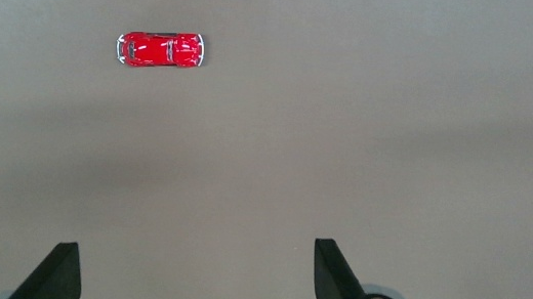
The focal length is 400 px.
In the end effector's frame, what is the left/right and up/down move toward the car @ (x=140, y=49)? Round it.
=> Left by 10 centimeters, up by 9 centimeters.
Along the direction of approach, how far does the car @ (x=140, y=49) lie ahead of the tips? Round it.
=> 36 centimeters.
